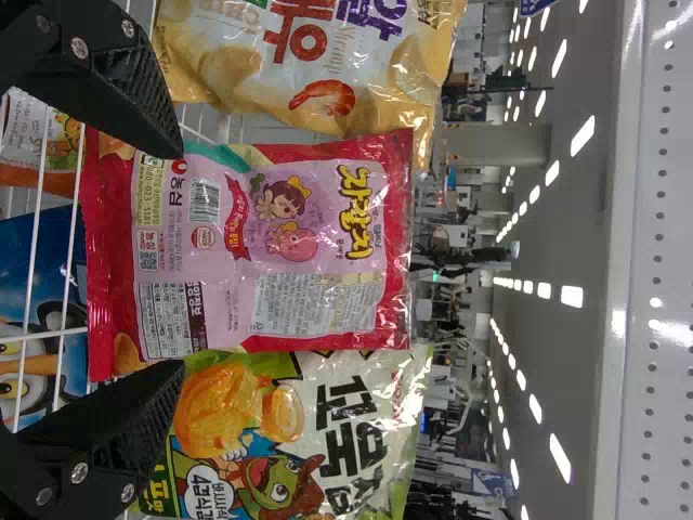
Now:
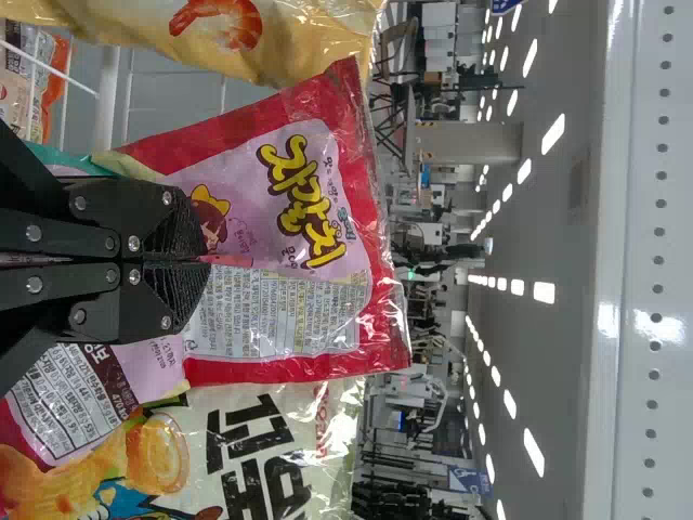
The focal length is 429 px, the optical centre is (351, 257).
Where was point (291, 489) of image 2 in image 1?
[374, 446]
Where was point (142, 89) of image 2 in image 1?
[250, 138]
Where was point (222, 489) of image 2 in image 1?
[326, 442]
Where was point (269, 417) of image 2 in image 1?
[359, 392]
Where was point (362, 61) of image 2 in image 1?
[424, 127]
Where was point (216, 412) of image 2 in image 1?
[323, 386]
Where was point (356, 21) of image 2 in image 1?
[424, 95]
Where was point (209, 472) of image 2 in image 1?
[317, 429]
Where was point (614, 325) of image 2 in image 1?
[623, 326]
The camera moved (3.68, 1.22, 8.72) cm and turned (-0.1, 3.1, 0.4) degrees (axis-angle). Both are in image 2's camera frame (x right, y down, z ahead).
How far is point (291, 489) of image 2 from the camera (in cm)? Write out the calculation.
Same point in image 1: (374, 446)
Lens distortion: small
Without the rotation = (374, 446) rotated by (0.1, -3.1, -0.4) degrees = (352, 445)
Shift in x = 352 - 291 = 61 px
Pixels from centre = 352 - 351 = 1 px
Depth = (focal length * move right - pixels from centre * move ahead) / shift = (429 * 3.68 - 1 * 8.72) / 61 = (1578.72 - 8.72) / 61 = 1570 / 61 = 25.7 cm
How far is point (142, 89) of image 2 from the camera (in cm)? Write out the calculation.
Same point in image 1: (250, 138)
Lens distortion: small
Without the rotation = (250, 138) rotated by (0.1, -3.1, -0.4) degrees = (224, 136)
Shift in x = 224 - 142 = 82 px
Pixels from centre = 224 - 351 = -127 px
Depth = (focal length * move right - pixels from centre * move ahead) / shift = (429 * 3.68 - (-127) * 8.72) / 82 = (1578.72 - (-1107.44)) / 82 = 2686.16 / 82 = 32.8 cm
